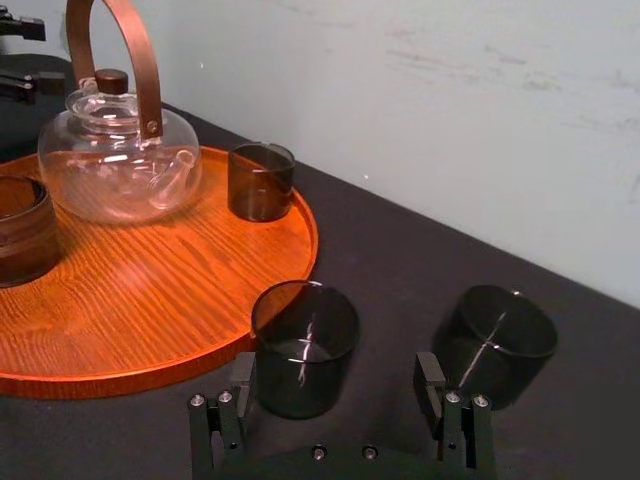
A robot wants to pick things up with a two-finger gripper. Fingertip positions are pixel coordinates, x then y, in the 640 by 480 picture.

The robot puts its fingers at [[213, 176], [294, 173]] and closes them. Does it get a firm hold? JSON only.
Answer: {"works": true}

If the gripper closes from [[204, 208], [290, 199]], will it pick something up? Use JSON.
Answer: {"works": false, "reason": "slips"}

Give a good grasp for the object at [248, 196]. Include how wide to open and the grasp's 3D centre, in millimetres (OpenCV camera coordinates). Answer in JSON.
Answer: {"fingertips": [[217, 178], [301, 186]], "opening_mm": 85, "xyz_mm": [-64, -65, 404]}

